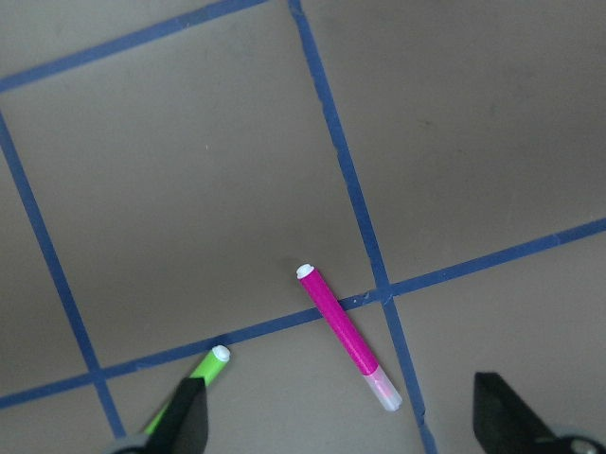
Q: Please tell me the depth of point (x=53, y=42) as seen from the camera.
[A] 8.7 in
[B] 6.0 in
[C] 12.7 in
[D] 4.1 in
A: C
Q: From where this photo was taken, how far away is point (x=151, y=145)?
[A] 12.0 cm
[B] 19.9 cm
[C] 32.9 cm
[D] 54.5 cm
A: C
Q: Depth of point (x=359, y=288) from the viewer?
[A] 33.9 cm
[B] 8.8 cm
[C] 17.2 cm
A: A
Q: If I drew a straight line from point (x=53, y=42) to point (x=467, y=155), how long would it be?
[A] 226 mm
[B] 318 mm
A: B
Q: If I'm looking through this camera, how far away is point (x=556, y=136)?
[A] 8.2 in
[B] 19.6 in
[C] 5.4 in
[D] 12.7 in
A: D
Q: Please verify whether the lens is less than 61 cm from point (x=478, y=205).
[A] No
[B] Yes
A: B
